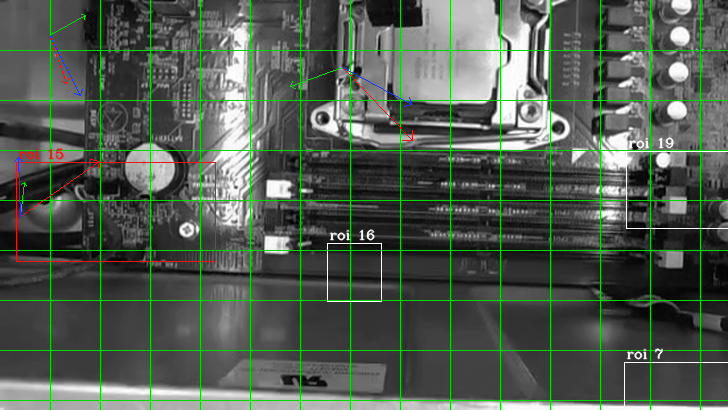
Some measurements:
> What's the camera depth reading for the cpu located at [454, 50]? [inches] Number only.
7.9
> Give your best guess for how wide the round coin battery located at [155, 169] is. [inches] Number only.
0.9
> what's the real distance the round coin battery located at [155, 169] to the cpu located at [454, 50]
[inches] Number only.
4.9
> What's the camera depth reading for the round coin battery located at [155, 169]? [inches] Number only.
8.0
